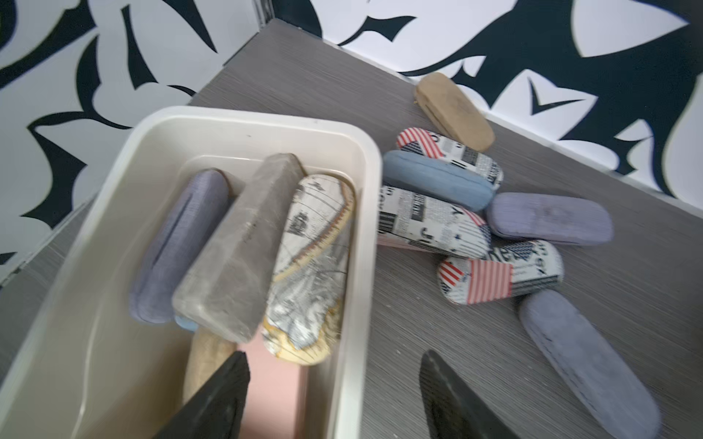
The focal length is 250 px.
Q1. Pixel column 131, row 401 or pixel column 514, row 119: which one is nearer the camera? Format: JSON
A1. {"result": "pixel column 131, row 401"}

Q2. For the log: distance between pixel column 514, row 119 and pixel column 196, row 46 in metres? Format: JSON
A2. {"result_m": 0.615}

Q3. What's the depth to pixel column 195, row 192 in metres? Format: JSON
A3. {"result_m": 0.249}

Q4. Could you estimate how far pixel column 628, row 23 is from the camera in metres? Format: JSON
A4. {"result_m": 0.303}

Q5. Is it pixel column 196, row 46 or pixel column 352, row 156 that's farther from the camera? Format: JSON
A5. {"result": "pixel column 196, row 46"}

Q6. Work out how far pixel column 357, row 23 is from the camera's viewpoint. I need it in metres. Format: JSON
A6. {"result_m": 0.486}

